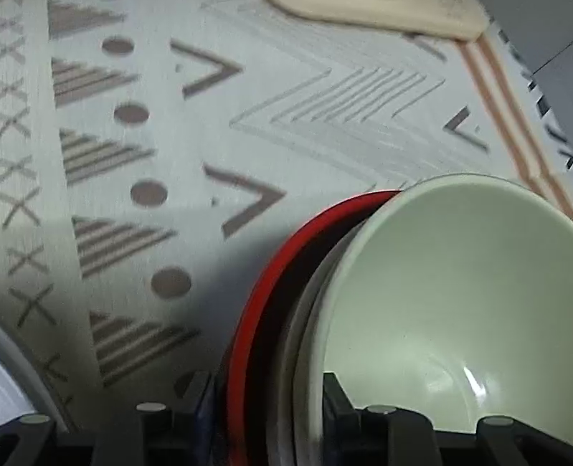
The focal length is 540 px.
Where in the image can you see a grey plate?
(300, 353)

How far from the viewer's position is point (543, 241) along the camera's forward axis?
0.187 metres

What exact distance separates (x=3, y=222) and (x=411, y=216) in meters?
0.163

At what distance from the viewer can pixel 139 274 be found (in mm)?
221

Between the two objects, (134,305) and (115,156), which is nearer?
(134,305)

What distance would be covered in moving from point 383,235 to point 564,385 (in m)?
0.103

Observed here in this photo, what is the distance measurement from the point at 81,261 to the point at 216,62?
0.139 metres

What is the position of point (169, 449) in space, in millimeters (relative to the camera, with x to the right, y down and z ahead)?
(-23, 43, 98)

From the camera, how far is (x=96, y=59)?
0.255m

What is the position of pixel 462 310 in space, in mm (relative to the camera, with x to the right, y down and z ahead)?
(72, 31, 209)

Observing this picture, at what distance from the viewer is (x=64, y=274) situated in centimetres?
20.7

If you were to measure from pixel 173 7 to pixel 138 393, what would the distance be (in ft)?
0.706

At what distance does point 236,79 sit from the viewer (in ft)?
0.949

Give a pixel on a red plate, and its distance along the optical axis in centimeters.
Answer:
[267, 302], 15.6 centimeters

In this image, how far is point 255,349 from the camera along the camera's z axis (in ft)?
0.484

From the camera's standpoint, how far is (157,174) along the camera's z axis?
0.802 feet

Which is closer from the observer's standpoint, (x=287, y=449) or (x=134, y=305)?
(x=287, y=449)

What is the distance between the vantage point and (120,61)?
26.1 centimetres

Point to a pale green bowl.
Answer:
(490, 310)

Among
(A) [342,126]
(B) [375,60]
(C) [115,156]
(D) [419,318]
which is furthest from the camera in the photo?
(B) [375,60]
